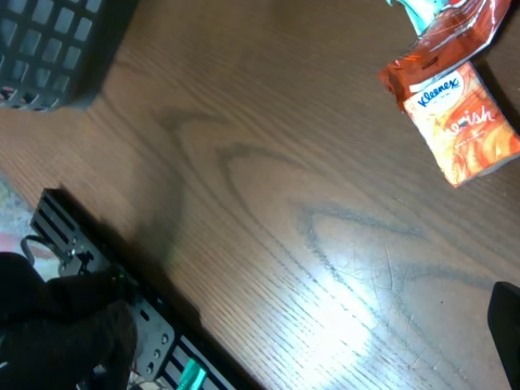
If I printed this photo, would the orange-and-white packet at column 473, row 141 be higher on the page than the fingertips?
Yes.
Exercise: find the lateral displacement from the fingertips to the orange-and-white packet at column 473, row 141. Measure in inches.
About 4.5 inches right, I think.
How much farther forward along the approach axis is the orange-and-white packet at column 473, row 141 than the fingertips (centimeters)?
Approx. 15.9 centimeters.
